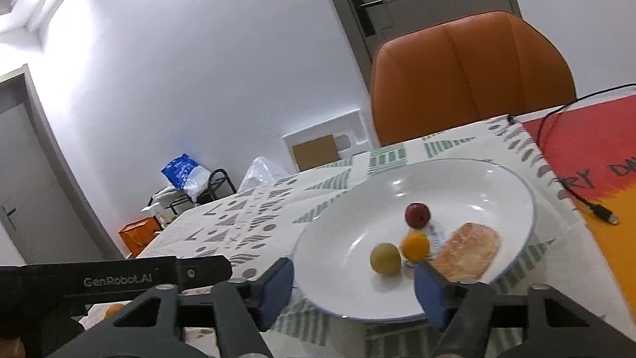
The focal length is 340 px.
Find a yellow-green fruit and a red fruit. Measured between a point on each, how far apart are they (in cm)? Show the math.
Yellow-green fruit: at (386, 257), depth: about 25.9 cm
Red fruit: at (417, 215), depth: about 30.6 cm
Gap in the image plane: about 4.5 cm
Depth gap = 30.6 - 25.9 = 4.7 cm
Distance = sqrt(gap in the image plane^2 + depth gap^2) = sqrt(4.5^2 + 4.7^2) = 6.5 cm
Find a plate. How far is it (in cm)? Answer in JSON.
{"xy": [477, 185], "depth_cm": 30.0}
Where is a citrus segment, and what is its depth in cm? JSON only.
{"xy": [470, 251], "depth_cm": 23.6}
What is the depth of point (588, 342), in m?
0.053
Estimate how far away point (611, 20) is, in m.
0.680
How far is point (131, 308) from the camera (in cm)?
7.0
